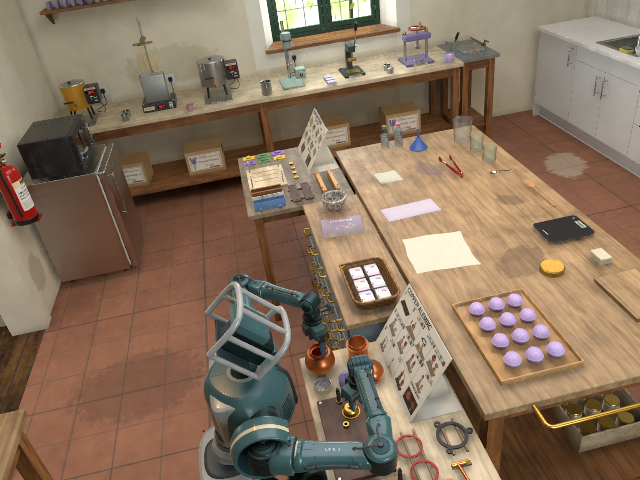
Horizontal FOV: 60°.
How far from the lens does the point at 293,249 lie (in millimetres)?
4260

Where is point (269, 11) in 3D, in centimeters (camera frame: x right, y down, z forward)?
(-47.4, -214.3, 520.1)

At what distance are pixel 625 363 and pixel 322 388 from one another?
3.464 ft

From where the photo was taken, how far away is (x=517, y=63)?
5.689 meters

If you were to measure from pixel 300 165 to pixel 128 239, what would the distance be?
1481 mm

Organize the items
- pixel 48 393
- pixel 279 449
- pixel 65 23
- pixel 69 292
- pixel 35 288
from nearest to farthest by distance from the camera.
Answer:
pixel 279 449 < pixel 48 393 < pixel 35 288 < pixel 69 292 < pixel 65 23

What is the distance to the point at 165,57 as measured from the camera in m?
4.997

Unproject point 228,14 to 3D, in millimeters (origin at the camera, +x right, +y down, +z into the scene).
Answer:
(-811, -1998, 4914)

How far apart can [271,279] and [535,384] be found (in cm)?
186.9

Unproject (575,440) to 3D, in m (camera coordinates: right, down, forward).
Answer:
(1.081, 0.848, 2.347)

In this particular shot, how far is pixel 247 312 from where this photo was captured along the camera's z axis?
4.784 feet

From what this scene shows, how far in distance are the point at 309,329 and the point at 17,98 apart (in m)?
3.374

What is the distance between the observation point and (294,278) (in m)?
3.946

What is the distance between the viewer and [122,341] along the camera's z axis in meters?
3.596

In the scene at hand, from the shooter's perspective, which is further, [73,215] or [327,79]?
[327,79]

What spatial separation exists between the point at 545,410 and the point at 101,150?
343.2 cm

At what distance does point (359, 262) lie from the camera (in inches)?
98.47

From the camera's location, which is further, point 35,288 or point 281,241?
point 281,241

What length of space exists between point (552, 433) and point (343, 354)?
1023mm

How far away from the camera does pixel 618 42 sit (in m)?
4.725

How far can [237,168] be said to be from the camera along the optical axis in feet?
16.889

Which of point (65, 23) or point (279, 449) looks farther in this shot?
point (65, 23)

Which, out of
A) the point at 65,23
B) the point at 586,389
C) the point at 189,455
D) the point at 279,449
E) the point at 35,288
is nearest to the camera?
the point at 279,449
